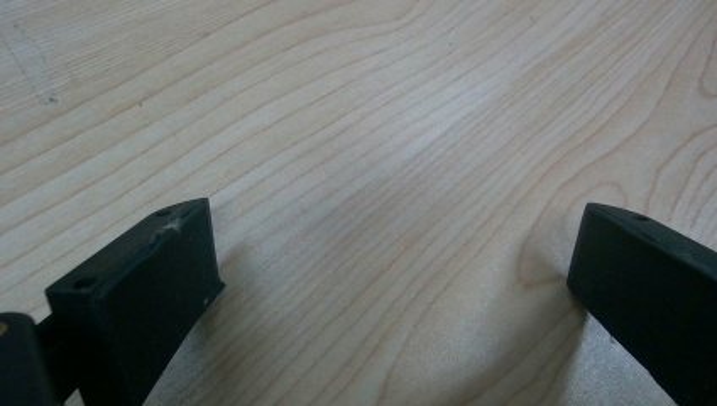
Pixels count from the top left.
**Measured from the camera, is point (178, 323) farther than point (218, 300)? Format: JSON**
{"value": false}

**depth check: point (442, 242) vs point (56, 337), which is farther
Format: JSON**
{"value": "point (442, 242)"}

**Along the viewing direction, how far away is point (459, 340), in cm? Round it. Format: JSON**
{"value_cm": 9}

**Depth reading at point (484, 49), in cm? Round it. Format: JSON**
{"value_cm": 13}

